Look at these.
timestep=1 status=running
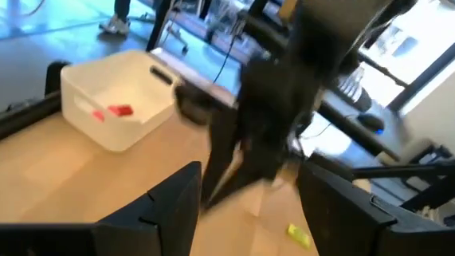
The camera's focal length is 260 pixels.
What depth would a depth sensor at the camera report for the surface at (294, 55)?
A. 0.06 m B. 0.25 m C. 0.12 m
B
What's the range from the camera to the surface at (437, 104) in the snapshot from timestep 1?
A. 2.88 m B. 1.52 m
A
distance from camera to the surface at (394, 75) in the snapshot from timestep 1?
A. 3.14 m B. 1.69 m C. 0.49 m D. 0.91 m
A
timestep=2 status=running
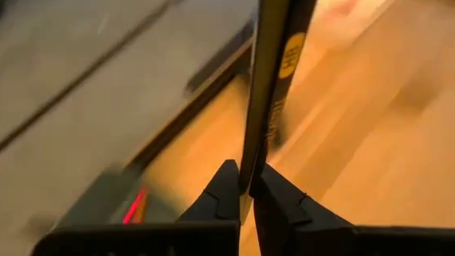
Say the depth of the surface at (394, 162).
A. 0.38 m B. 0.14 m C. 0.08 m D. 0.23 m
A
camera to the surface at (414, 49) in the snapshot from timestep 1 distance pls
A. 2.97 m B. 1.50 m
A
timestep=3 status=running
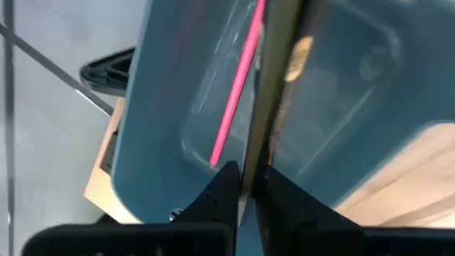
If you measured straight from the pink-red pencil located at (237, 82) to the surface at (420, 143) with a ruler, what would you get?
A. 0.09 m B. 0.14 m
B
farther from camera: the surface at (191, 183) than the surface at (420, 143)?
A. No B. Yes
B
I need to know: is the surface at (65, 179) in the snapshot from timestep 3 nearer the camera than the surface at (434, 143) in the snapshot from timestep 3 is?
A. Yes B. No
B
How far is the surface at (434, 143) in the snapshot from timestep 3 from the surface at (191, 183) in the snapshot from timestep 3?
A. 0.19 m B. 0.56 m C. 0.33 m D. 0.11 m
A
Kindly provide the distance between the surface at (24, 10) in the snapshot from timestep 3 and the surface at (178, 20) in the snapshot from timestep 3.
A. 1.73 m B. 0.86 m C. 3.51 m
A
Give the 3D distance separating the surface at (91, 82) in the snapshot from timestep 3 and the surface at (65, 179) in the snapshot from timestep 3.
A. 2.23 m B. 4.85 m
A
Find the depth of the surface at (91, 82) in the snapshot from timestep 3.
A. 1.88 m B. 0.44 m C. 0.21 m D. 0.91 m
C
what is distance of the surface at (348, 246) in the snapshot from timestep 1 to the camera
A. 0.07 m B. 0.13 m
A
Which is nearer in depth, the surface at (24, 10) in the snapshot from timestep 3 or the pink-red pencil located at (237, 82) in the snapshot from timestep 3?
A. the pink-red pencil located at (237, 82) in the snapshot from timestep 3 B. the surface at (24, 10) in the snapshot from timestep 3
A
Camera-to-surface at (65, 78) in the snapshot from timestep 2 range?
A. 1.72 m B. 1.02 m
A
